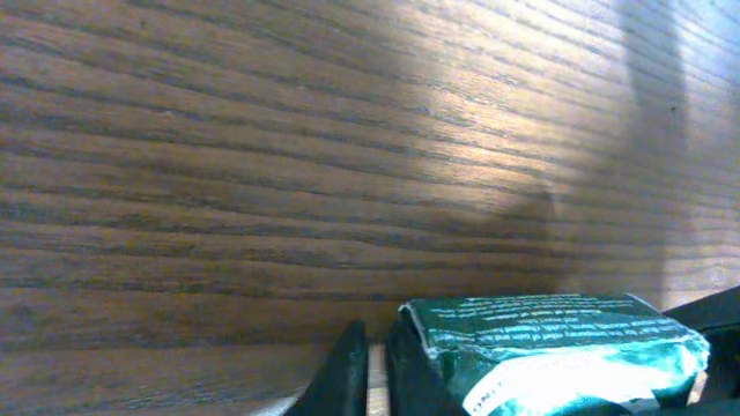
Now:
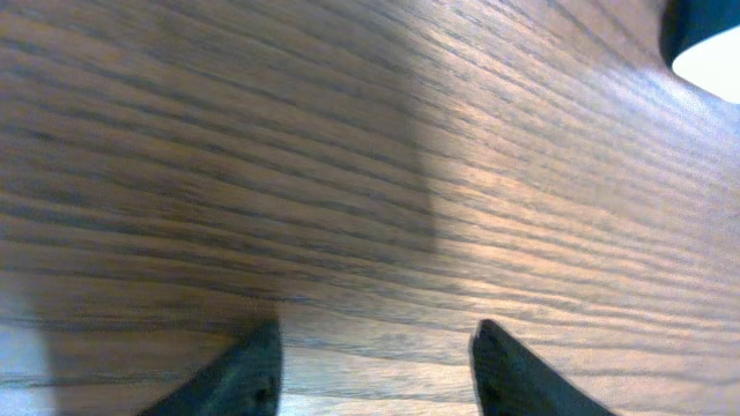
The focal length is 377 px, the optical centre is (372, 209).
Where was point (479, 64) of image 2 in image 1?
out of view
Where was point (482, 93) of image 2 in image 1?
out of view
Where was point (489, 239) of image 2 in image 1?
[206, 136]
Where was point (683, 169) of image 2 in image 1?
[586, 37]
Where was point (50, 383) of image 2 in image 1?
out of view
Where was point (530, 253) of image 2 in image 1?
[305, 159]
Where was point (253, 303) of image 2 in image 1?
moved
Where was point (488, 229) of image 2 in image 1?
[200, 118]
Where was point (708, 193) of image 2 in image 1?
[628, 75]
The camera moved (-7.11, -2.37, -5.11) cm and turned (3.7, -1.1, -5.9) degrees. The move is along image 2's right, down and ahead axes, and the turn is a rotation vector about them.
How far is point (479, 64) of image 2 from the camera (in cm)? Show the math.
Match in image 1: out of view, so can't triangulate
Depth by eye ≈ 12.0 cm
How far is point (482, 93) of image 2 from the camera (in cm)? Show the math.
Match in image 1: out of view, so can't triangulate
Depth by eye ≈ 12.2 cm
